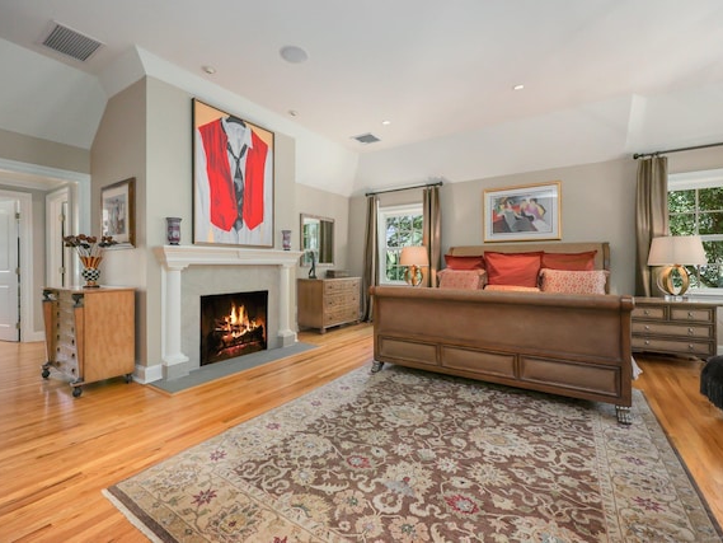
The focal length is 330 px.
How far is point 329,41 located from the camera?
9.43ft

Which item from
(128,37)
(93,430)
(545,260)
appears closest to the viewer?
(93,430)

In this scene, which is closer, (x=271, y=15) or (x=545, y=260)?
(x=271, y=15)

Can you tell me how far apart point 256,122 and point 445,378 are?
3.65 m

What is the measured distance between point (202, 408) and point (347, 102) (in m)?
3.57

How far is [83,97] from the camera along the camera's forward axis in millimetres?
3484

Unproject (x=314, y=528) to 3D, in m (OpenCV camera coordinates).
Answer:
(-0.19, 1.05, 1.36)

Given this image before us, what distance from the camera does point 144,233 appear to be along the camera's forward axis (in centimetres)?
308

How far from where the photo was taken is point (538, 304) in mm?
2535

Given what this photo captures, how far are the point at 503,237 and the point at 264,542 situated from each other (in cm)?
490

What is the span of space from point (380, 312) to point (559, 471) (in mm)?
1942

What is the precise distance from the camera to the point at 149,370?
3.09m

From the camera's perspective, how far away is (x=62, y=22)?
2629 millimetres

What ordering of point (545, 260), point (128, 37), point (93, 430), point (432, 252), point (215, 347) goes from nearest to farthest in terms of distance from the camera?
point (93, 430) → point (128, 37) → point (215, 347) → point (545, 260) → point (432, 252)

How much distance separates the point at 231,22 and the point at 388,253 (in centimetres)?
444

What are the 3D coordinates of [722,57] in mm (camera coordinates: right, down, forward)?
(3440, -2034, 3150)

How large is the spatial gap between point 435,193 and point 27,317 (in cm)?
624

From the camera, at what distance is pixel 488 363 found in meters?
2.77

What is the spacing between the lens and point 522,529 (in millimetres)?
1346

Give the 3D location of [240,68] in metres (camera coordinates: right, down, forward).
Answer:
(-1.19, -2.00, 3.27)

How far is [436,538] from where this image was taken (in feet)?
4.27

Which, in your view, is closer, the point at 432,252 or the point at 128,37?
the point at 128,37

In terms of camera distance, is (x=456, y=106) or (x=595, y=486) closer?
(x=595, y=486)
